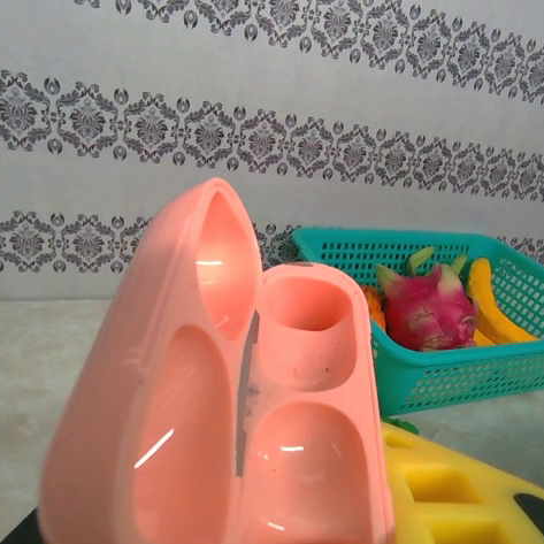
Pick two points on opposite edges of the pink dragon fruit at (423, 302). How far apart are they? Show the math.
Actual size ≈ 8.8 cm
Opposite edges: (385, 310), (464, 294)
Size in the image = sqrt((464 - 385)^2 + (310 - 294)^2) = 81 px
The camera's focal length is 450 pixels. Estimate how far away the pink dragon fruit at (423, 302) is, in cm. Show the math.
Depth = focal length * actual size / size in the image = 450 * 8.8 / 81 = 48.9 cm
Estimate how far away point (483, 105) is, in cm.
58.3
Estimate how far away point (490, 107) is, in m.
0.588
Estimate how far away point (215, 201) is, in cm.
7.4
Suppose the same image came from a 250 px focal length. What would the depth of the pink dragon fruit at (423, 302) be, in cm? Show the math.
Depth = focal length * actual size / size in the image = 250 * 8.8 / 81 = 27.2 cm
